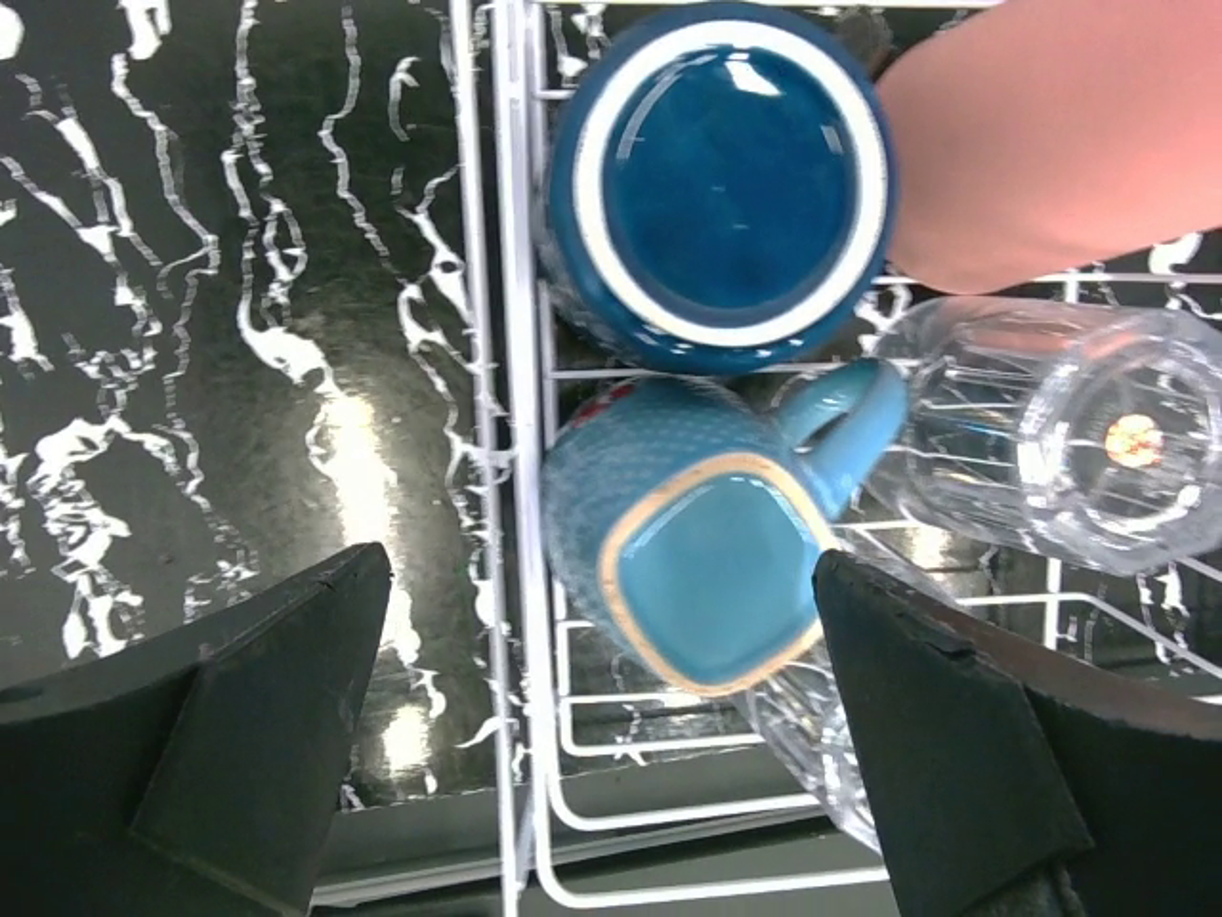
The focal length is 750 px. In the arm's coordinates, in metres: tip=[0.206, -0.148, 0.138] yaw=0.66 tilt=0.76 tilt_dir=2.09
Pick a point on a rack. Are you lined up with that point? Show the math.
Rack: at (527, 96)
Where the gripper would land if it went straight down: (595, 544)
Offset right in the image ≈ -0.012 m
Offset up in the image ≈ 0.133 m
Image right, in the arm's axes = (cos(yaw), sin(yaw)) = (cos(0.66), sin(0.66)) = (0.790, 0.613)
Image up, in the arm's axes = (-sin(yaw), cos(yaw)) = (-0.613, 0.790)
Move = offset right × image right + offset up × image up = -0.012 × (0.790, 0.613) + 0.133 × (-0.613, 0.790) = (-0.091, 0.098) m
New position = tip + move = (0.206, -0.148) + (-0.091, 0.098) = (0.115, -0.050) m
Distance to move = √((-0.091)² + 0.098²) = 0.134 m
Lined up (within 0.02 m)? 0.134 ≥ 0.02, so no
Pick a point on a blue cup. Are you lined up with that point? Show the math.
Blue cup: at (718, 195)
Where the gripper would land if it went straight down: (595, 544)
Offset right in the image ≈ 0.029 m
Offset up in the image ≈ 0.079 m
Image right, in the arm's axes = (cos(yaw), sin(yaw)) = (cos(0.66), sin(0.66)) = (0.790, 0.613)
Image up, in the arm's axes = (-sin(yaw), cos(yaw)) = (-0.613, 0.790)
Move = offset right × image right + offset up × image up = 0.029 × (0.790, 0.613) + 0.079 × (-0.613, 0.790) = (-0.026, 0.080) m
New position = tip + move = (0.206, -0.148) + (-0.026, 0.080) = (0.180, -0.068) m
Distance to move = √((-0.026)² + 0.080²) = 0.084 m
Lined up (within 0.02 m)? 0.084 ≥ 0.02, so no
